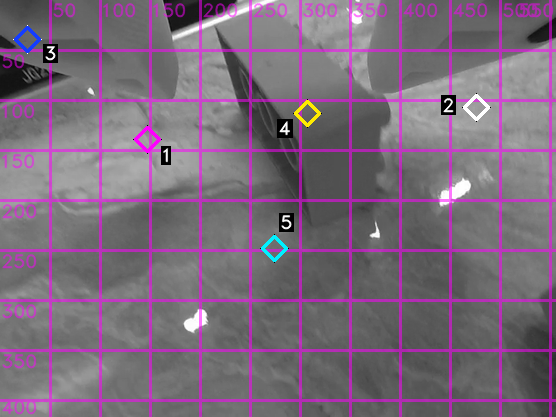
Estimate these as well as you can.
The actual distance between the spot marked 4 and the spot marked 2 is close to 7 cm.
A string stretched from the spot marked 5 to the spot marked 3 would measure 7 cm.
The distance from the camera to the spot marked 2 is 11 cm.
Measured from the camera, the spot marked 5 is 9 cm away.
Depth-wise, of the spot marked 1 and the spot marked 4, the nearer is the spot marked 4.
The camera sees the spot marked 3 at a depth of 6 cm.
